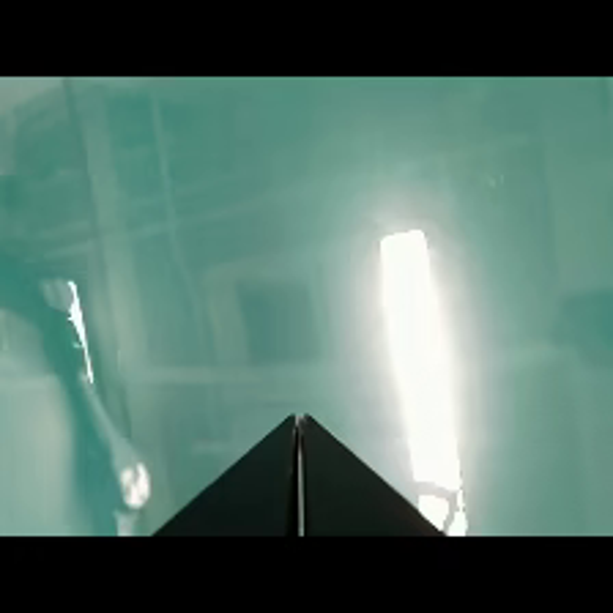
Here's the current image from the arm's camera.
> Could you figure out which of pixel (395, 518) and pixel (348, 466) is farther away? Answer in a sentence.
Pixel (348, 466) is more distant.
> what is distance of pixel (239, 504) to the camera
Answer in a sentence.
I'd say 11.4 cm.
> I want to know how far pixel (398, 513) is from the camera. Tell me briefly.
Looks like 10.9 cm.
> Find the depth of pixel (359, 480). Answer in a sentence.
It's about 12.3 cm away.
